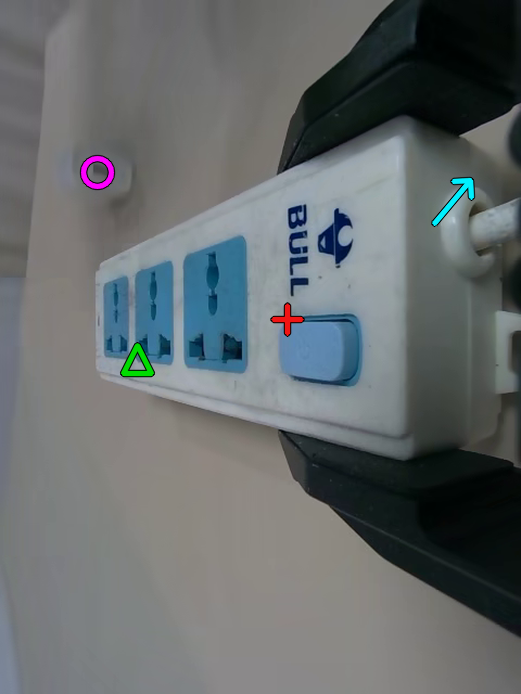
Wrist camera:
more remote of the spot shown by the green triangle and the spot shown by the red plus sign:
The spot shown by the green triangle.
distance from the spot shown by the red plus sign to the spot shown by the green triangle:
9.3 cm.
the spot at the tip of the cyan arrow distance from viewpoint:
7.6 cm.
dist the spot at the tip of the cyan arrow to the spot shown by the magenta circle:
23.9 cm.
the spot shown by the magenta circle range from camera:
25.7 cm.
